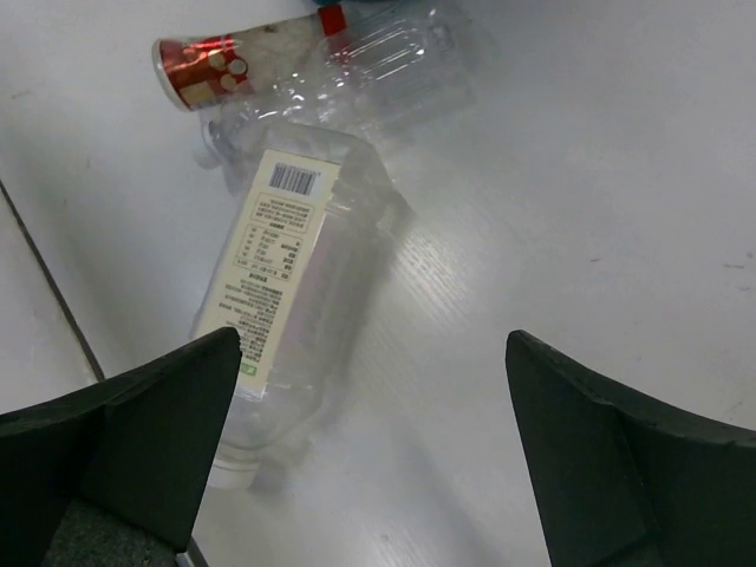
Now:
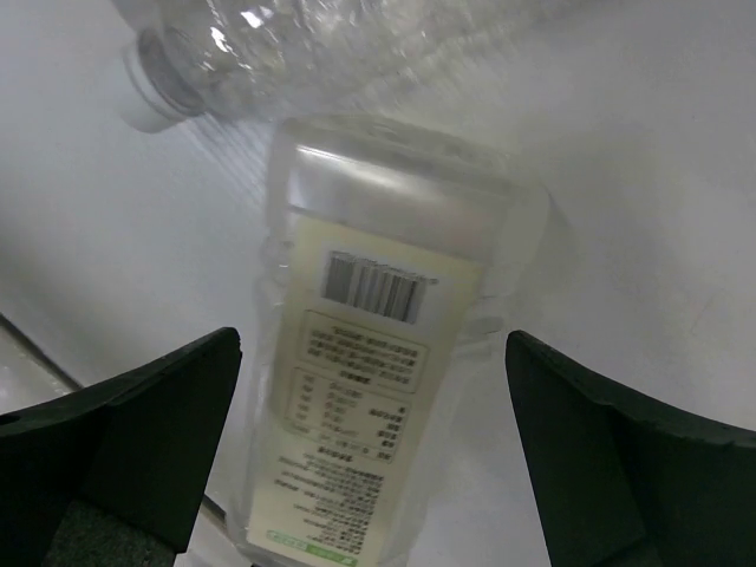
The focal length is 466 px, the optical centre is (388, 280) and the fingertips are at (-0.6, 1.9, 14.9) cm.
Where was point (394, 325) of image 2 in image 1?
[299, 196]
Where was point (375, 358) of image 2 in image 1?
[288, 214]
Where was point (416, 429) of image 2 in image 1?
[304, 256]
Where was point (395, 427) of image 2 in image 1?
[293, 255]
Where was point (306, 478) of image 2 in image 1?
[238, 298]
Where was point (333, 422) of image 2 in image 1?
[260, 255]
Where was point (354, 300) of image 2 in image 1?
[283, 186]
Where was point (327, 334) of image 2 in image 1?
[267, 204]
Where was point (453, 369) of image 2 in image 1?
[325, 220]
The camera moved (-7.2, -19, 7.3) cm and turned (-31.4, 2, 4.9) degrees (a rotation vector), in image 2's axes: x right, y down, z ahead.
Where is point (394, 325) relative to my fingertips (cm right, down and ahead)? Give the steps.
Match in image 1: (299, 196)
Lens distortion: small
With the camera's turn undone = (299, 196) rotated by (31.4, -2, -4.9) degrees = (228, -123)
Parallax in y = -123 - 325 = -448 px
Pixels from centre = -123 - 280 = -403 px
Depth = (focal length * move down - pixels from centre * move ahead) / parallax = (466 * (-19) - (-403) * 7.3) / (-448) = (-8854 - (-2941.9)) / (-448) = -5912.1 / (-448) = 13.2 cm
Right of the camera = (x - centre x) * depth / focal length = (394 - 388) * 13.2 / 466 = 0.2 cm
Down from the camera = (y - centre y) * depth / focal length = (325 - 280) * 13.2 / 466 = 1.3 cm
From the fingertips = (right, down, depth) - fingertips = (0.2, 1.3, 13.2) - (-0.6, 1.9, 14.9) = (0.8, -0.6, -1.7) cm
Is that point where the fingertips would close? maybe
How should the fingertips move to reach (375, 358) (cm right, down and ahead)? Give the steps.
Match in image 1: (288, 214)
Lens distortion: small
With the camera's turn undone = (288, 214) rotated by (31.4, -2, -4.9) degrees = (220, -92)
Parallax in y = -92 - 358 = -450 px
Pixels from centre = -92 - 280 = -372 px
Depth = (focal length * move down - pixels from centre * move ahead) / parallax = (466 * (-19) - (-372) * 7.3) / (-450) = (-8854 - (-2715.6)) / (-450) = -6138.4 / (-450) = 13.6 cm
Right of the camera = (x - centre x) * depth / focal length = (375 - 388) * 13.6 / 466 = -0.4 cm
Down from the camera = (y - centre y) * depth / focal length = (358 - 280) * 13.6 / 466 = 2.3 cm
From the fingertips = (right, down, depth) - fingertips = (-0.4, 2.3, 13.6) - (-0.6, 1.9, 14.9) = (0.2, 0.4, -1.3) cm
Is that point where the fingertips would close? yes
